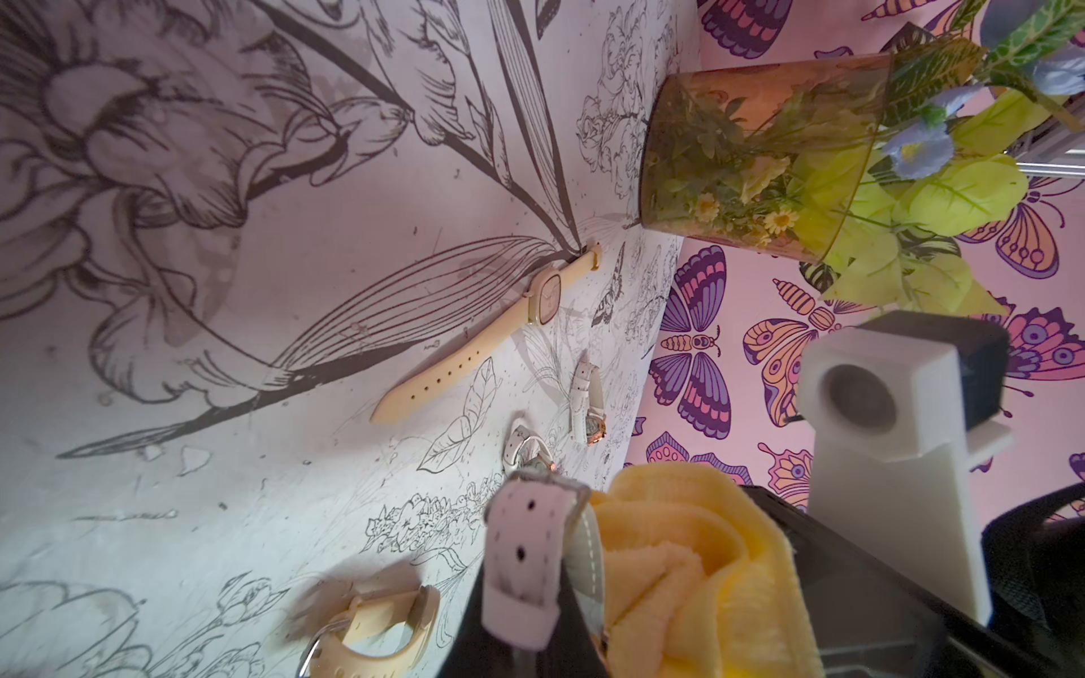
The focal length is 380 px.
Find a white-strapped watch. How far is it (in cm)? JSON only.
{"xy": [585, 399], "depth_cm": 34.0}
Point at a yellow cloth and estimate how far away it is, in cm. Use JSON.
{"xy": [706, 611], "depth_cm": 9.3}
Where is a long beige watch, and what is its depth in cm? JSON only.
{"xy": [537, 309], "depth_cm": 23.1}
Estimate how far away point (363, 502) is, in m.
0.155
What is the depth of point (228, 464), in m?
0.107
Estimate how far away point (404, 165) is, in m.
0.133
